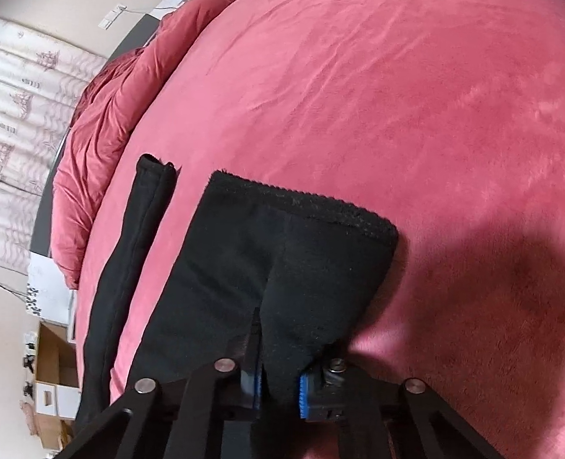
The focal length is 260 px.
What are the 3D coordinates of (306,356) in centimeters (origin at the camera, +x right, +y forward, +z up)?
(0.9, 8.3, -4.5)

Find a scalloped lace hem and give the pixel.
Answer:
(322,206)

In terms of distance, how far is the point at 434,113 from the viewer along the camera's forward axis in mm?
97

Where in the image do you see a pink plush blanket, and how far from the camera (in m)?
[427,101], 0.101 m

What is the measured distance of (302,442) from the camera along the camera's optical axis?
3.38 inches

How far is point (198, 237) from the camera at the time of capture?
174 mm

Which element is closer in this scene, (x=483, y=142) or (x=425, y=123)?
(x=483, y=142)

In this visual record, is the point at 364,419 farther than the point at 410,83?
No

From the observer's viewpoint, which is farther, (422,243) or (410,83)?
(410,83)

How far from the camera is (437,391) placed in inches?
2.43

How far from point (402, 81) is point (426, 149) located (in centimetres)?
5.0

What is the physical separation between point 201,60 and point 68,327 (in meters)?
2.037

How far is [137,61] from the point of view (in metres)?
0.811

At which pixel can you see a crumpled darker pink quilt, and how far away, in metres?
[112, 122], 0.810 metres

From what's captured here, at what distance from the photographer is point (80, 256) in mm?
868

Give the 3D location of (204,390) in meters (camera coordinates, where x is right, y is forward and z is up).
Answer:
(-0.023, 0.062, -0.047)

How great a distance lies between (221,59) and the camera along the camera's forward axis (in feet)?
1.140

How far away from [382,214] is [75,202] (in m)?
1.163

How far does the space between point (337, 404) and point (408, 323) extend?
1.48 inches

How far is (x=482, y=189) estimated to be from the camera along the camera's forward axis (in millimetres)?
75
